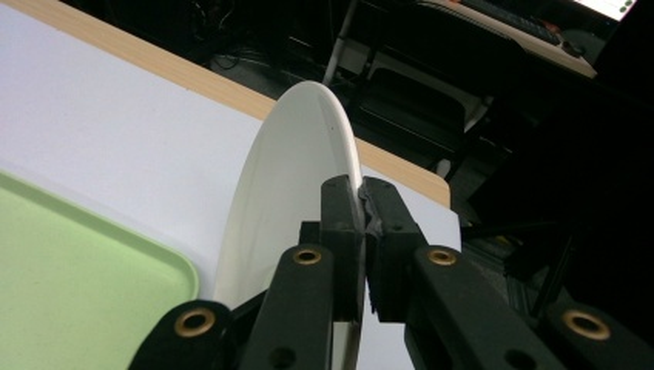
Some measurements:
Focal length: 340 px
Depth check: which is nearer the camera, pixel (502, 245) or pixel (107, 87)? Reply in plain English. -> I'd say pixel (107, 87).
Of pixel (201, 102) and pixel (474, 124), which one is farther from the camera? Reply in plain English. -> Pixel (474, 124).
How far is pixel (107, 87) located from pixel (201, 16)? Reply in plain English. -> Best guess: 1.58 meters.
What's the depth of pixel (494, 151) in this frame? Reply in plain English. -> That's 2.10 meters.
